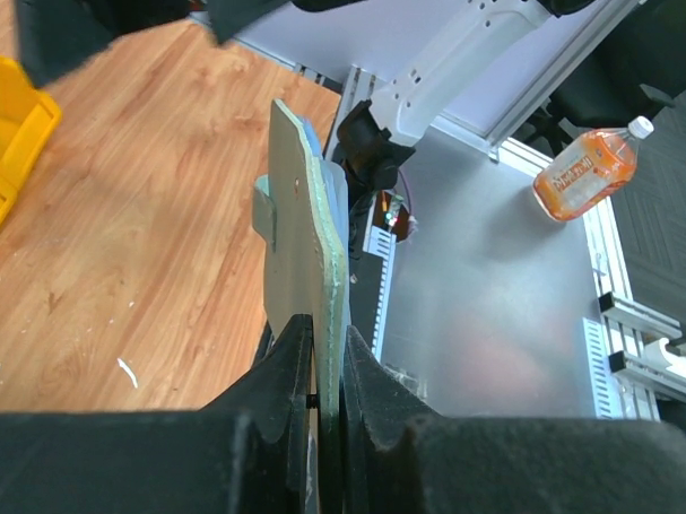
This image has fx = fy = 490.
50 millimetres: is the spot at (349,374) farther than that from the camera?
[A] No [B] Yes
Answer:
B
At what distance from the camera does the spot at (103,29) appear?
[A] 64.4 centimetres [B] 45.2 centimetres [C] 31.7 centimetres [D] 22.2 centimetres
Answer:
D
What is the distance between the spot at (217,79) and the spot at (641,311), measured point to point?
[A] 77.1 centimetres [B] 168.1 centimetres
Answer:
A
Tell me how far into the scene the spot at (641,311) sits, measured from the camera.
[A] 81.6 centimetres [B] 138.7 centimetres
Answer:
A
